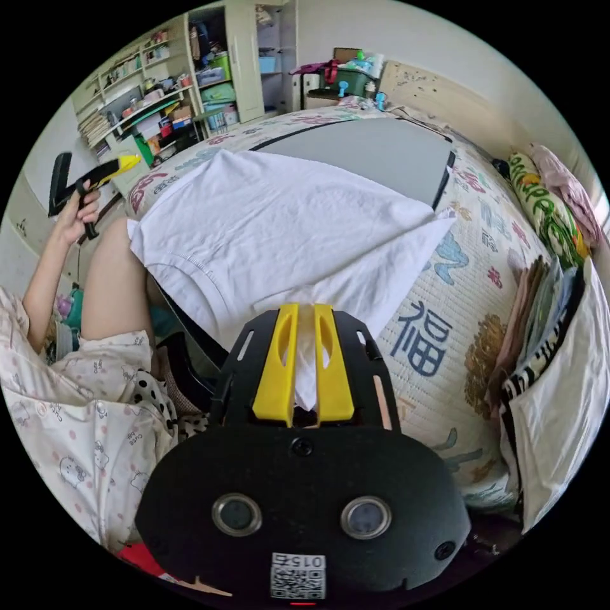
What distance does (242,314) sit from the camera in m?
0.26

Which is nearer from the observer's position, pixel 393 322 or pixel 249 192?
pixel 393 322

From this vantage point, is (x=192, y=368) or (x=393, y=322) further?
(x=192, y=368)

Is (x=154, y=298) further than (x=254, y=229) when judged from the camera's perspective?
Yes

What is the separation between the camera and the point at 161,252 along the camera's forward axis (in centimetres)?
30.7

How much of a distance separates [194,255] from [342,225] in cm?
29.6

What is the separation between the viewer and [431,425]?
216 mm

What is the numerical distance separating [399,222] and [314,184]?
21.5 centimetres

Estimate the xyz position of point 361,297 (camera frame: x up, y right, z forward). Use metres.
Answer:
(0.024, 0.085, 0.266)

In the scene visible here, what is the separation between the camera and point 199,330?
25.6 cm

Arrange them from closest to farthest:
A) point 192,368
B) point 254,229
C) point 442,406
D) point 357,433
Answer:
point 357,433 < point 442,406 < point 254,229 < point 192,368

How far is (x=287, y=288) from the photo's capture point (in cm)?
27.6

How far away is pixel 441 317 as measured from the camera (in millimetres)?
270

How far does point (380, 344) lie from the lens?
0.26 metres

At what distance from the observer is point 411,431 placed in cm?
22.3

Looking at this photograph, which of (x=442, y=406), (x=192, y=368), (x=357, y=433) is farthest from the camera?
(x=192, y=368)

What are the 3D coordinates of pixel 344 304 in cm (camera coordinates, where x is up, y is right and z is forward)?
(1.2, 5.6, 25.9)

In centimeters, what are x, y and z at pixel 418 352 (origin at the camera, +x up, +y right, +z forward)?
(-6.4, 18.2, 25.2)

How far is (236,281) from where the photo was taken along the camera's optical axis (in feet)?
0.92

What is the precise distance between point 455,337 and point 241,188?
0.58 meters

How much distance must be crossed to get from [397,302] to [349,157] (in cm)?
50.3

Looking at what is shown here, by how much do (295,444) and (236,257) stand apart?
310 millimetres

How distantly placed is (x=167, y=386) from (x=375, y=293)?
2.051ft
